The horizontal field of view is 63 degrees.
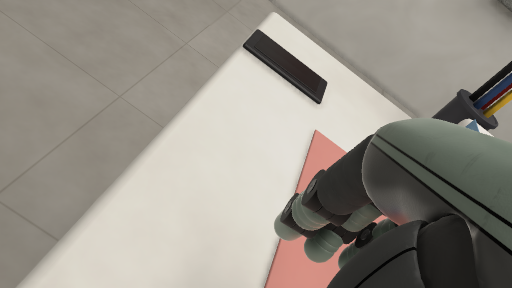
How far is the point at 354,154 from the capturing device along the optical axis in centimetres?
16.4

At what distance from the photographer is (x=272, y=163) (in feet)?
1.61

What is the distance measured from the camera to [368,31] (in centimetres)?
293.6

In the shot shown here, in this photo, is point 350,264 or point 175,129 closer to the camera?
point 350,264

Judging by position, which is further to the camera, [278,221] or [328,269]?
[328,269]

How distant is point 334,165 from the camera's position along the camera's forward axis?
0.18m

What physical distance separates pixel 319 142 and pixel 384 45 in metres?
2.62

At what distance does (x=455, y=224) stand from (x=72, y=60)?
1636mm

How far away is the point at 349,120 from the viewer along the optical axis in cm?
67.7

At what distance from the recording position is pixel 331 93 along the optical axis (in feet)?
2.31

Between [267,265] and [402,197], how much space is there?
0.29 metres

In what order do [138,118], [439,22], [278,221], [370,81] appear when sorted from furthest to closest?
1. [370,81]
2. [439,22]
3. [138,118]
4. [278,221]

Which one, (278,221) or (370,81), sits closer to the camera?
(278,221)

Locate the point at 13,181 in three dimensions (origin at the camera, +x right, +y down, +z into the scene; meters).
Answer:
(-0.645, 0.100, 1.113)

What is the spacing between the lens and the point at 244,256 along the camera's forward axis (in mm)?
378

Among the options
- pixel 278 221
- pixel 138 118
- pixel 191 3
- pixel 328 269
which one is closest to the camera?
pixel 278 221

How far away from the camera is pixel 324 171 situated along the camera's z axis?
19.6cm

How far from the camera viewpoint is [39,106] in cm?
131.5

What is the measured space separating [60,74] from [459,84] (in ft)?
8.54

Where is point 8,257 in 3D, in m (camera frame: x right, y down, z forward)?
(-0.584, 0.268, 0.988)

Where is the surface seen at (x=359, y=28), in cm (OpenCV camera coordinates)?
(72.8, -81.2, 294.2)

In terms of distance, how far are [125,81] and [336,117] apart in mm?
1159

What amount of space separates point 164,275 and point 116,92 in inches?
52.47
